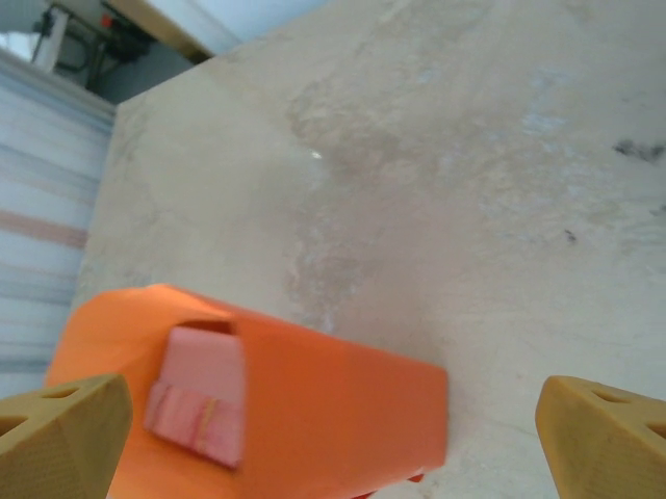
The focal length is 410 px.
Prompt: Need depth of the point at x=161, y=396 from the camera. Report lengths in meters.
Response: 0.267

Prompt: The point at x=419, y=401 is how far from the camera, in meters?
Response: 0.268

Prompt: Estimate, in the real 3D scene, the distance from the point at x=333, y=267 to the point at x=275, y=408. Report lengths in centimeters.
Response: 25.3

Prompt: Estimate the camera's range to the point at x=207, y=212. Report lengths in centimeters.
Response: 54.1

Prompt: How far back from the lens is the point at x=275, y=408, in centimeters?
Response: 15.5

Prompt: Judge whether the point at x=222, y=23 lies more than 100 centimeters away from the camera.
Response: Nope.

